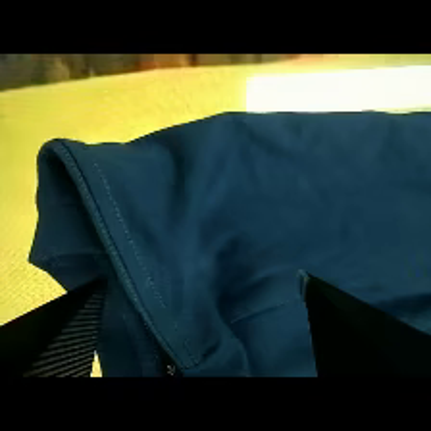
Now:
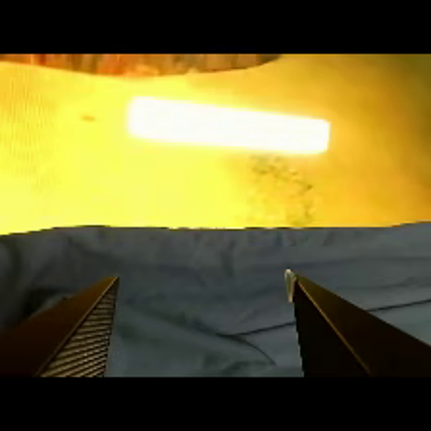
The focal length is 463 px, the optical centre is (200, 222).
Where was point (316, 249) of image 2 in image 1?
out of view
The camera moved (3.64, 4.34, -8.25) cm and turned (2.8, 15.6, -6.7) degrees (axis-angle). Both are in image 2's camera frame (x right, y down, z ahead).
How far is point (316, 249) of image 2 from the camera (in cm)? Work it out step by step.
In image 1: out of view, so can't triangulate
Estimated depth ~ 35.7 cm
